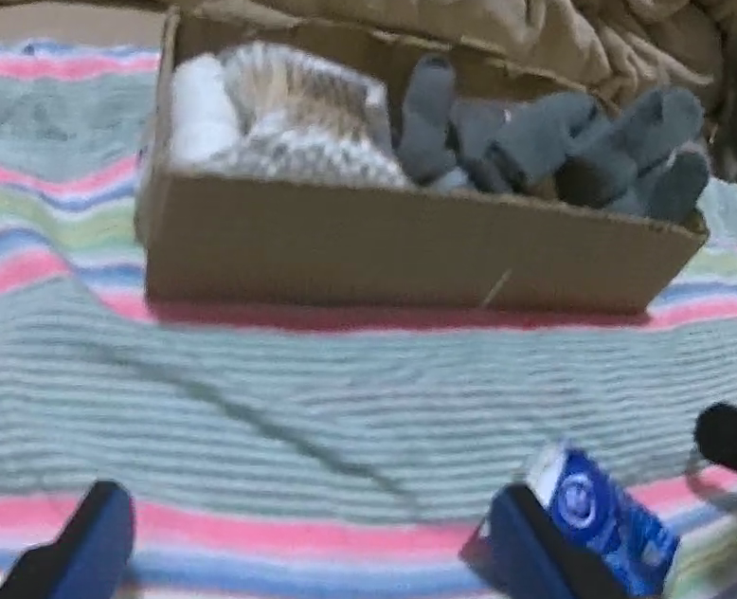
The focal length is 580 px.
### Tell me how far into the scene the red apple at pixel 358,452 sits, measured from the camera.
no red apple in view

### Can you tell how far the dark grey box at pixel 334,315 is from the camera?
dark grey box not found

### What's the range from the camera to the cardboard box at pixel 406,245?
approximately 21.2 centimetres

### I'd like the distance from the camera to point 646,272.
approximately 26.3 centimetres

